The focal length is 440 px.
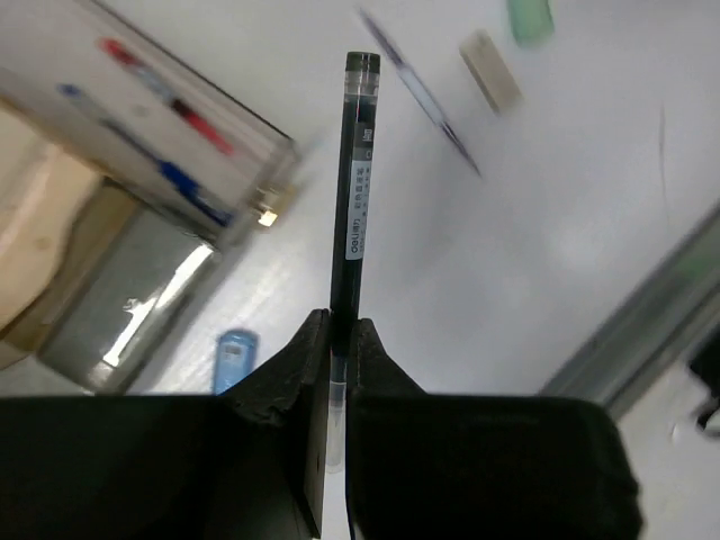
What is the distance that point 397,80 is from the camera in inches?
12.51

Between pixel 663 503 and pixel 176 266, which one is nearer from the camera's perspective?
pixel 176 266

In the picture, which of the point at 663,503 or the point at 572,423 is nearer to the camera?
the point at 572,423

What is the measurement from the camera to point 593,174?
334mm

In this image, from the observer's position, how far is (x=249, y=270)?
0.323 metres

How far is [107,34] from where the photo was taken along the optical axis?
30.1 centimetres

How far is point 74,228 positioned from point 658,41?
428 millimetres

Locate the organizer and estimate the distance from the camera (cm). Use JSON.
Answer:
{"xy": [158, 135], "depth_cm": 30.9}

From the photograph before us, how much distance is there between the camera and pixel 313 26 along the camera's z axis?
31.1cm

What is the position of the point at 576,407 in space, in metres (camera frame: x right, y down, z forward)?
(0.017, 0.010, 0.034)

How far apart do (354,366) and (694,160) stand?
1.217 ft

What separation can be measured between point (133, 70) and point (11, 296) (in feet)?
0.552

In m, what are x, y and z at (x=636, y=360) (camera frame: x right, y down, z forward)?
(0.222, 0.070, 0.352)

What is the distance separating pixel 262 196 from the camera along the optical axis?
319 millimetres

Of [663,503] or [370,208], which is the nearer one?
[370,208]

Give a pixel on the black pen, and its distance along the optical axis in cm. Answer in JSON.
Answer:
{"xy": [356, 191], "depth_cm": 11.8}

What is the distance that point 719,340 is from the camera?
347 mm

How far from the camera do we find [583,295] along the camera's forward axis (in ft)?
1.123

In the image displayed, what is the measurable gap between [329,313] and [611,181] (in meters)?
0.293
